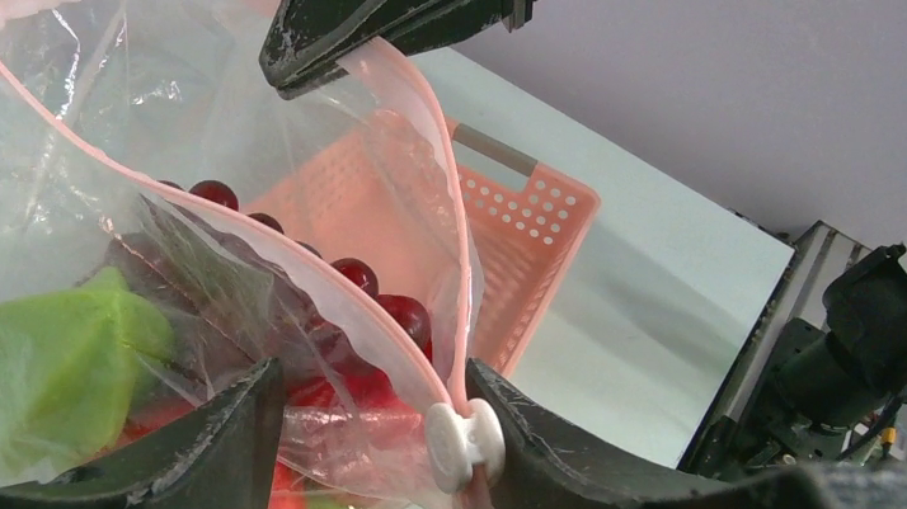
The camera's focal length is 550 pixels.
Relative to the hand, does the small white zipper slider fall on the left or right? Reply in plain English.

The answer is right.

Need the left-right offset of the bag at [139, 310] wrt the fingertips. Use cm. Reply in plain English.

It comes to 7 cm to the left.

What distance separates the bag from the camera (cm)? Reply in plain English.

Maybe 15 cm.

